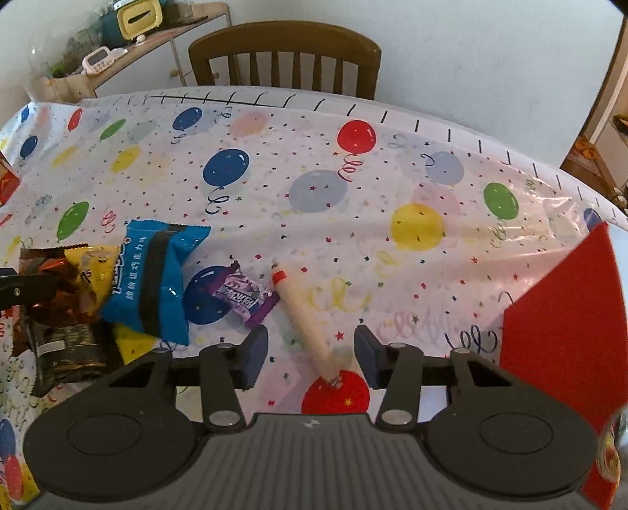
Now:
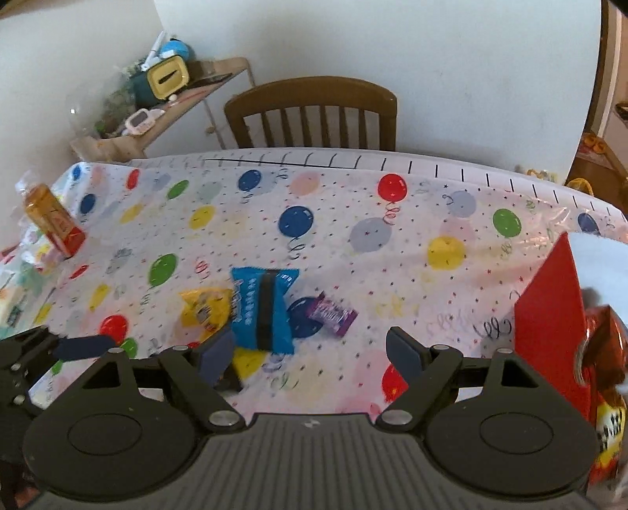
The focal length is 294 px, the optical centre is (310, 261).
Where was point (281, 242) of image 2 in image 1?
[202, 191]
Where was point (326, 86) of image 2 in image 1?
[303, 31]
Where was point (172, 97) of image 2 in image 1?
[140, 37]
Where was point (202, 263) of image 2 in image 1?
[110, 214]
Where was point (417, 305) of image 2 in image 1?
[367, 295]
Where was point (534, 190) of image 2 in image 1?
[535, 169]
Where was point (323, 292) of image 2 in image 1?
[236, 262]
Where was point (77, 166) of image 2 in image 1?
[27, 106]
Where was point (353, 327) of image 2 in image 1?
[271, 317]
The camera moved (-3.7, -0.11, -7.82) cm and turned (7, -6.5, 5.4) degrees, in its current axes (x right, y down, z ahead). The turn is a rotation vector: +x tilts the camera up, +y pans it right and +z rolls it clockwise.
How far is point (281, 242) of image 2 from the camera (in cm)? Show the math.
In image 1: (202, 191)
Lens distortion: too large to triangulate
Estimated depth ≈ 32.8 cm
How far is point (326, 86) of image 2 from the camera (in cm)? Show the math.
In image 1: (303, 31)
Lens distortion: too large to triangulate
Estimated depth ≈ 59.1 cm
